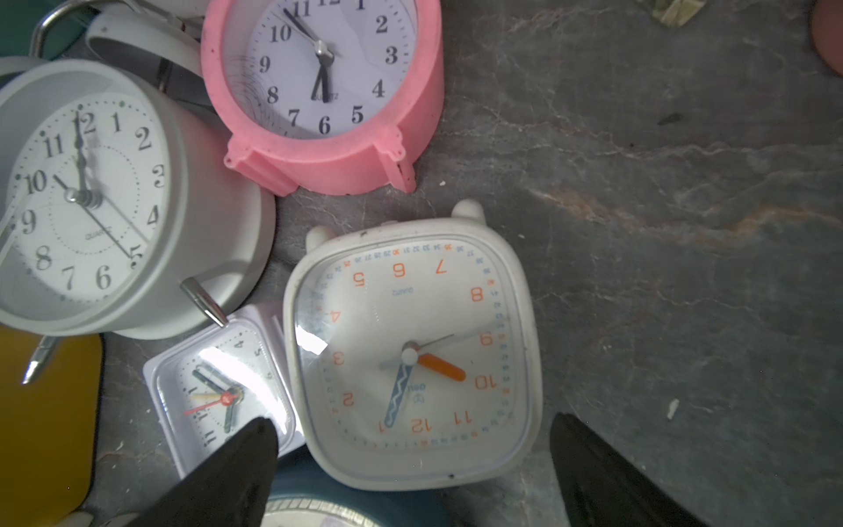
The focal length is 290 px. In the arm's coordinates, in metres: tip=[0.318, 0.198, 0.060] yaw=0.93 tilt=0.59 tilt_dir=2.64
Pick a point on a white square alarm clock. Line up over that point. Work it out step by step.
White square alarm clock: pixel (410, 352)
Where the gripper would land: (418, 410)
Offset right in the image ≈ -0.003 m
Offset up in the image ≈ 0.020 m
Image right, in the arm's axes = (cos(yaw), sin(yaw)) = (cos(0.93), sin(0.93)) = (0.598, 0.802)
Image up, in the arm's axes = (-sin(yaw), cos(yaw)) = (-0.802, 0.598)
Move = offset right × image right + offset up × image up = -0.003 × (0.598, 0.802) + 0.020 × (-0.802, 0.598) = (-0.018, 0.010) m
New position = tip + move = (0.318, 0.198) + (-0.018, 0.010) = (0.300, 0.208) m
Length of the move = √((-0.018)² + 0.010²) = 0.021 m
Already lined up (within 0.02 m)? 0.021 ≥ 0.02, so no
